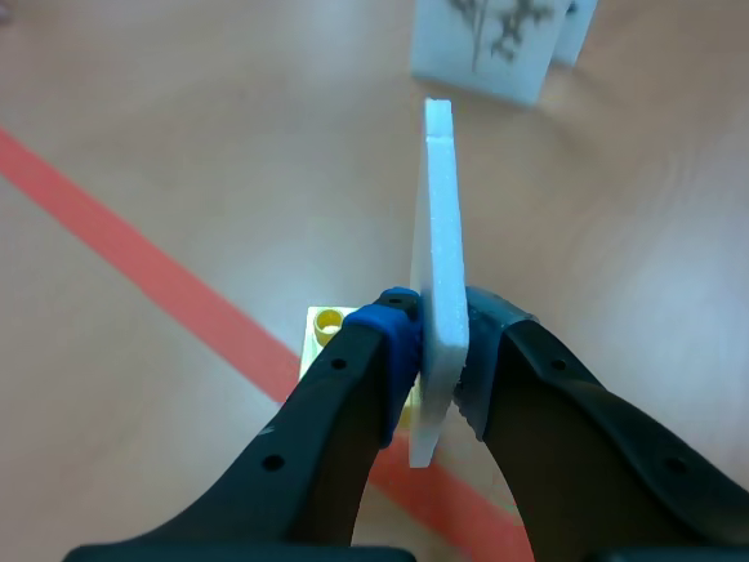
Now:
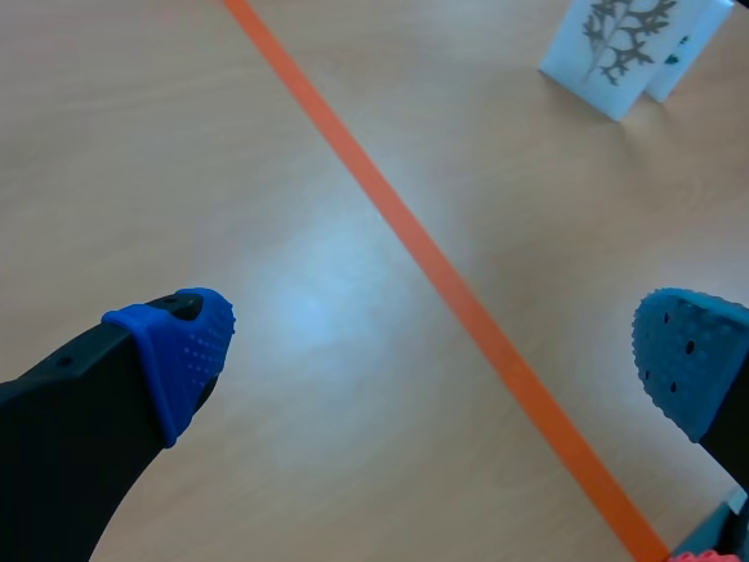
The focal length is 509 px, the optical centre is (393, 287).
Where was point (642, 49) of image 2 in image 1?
[533, 3]
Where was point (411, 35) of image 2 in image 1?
[229, 84]
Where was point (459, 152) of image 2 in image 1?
[339, 222]
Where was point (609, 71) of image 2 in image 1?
[500, 45]
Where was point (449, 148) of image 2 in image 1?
[322, 221]
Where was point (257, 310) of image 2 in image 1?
out of view
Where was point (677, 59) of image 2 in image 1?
[576, 7]
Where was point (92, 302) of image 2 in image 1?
out of view
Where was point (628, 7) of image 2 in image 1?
out of view
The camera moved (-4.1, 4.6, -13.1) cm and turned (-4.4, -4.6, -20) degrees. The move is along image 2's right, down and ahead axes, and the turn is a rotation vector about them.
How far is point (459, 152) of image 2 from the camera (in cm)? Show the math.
Same point in image 1: (339, 222)
Lens distortion: small
With the camera's turn undone = (339, 222) rotated by (4.4, 4.6, 20) degrees = (411, 175)
Parallax in x = 411 − 459 = -48 px
Pixels from centre = 411 − 393 = 18 px
Depth = (focal length × move right − pixels from centre × move ahead) / parallax = (509 × (-4.1) − 18 × (-13.1)) / (-48) = (-2086.9 − (-235.8)) / (-48) = -1851.1 / (-48) = 38.6 cm
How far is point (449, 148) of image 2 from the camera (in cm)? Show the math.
Same point in image 1: (322, 221)
Lens distortion: small
With the camera's turn undone = (322, 221) rotated by (4.4, 4.6, 20) degrees = (396, 169)
Parallax in x = 396 − 449 = -53 px
Pixels from centre = 396 − 393 = 3 px
Depth = (focal length × move right − pixels from centre × move ahead) / parallax = (509 × (-4.1) − 3 × (-13.1)) / (-53) = (-2086.9 − (-39.3)) / (-53) = -2047.6 / (-53) = 38.6 cm
